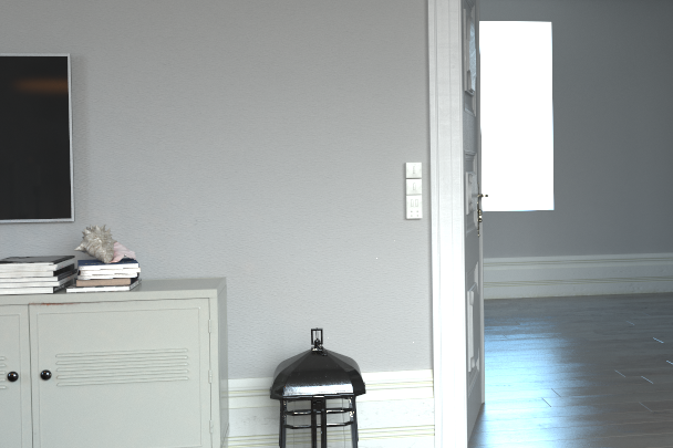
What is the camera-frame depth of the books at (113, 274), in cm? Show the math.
Edges: (79, 274), (140, 271)
True span across the view: about 20.4 cm
Span in pixels = sqrt((140 - 79)^2 + (274 - 271)^2) = 61 px
Focal length: about 980 px
Depth = focal length * true span / span in pixels = 980 * 20.4 / 61 = 327.7 cm
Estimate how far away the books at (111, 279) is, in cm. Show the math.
Edges: (76, 281), (138, 279)
True span across the view: about 21.0 cm
Span in pixels = sqrt((138 - 76)^2 + (281 - 279)^2) = 62 px
Depth = focal length * true span / span in pixels = 980 * 21.0 / 62 = 331.9 cm
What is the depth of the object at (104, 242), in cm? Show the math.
Edges: (83, 234), (135, 258)
True span across the view: about 19.5 cm
Span in pixels = sqrt((135 - 83)^2 + (258 - 234)^2) = 57 px
Depth = focal length * true span / span in pixels = 980 * 19.5 / 57 = 335.3 cm
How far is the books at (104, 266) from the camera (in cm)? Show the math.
Edges: (78, 265), (138, 264)
True span across the view: about 20.1 cm
Span in pixels = sqrt((138 - 78)^2 + (265 - 264)^2) = 60 px
Depth = focal length * true span / span in pixels = 980 * 20.1 / 60 = 328.3 cm
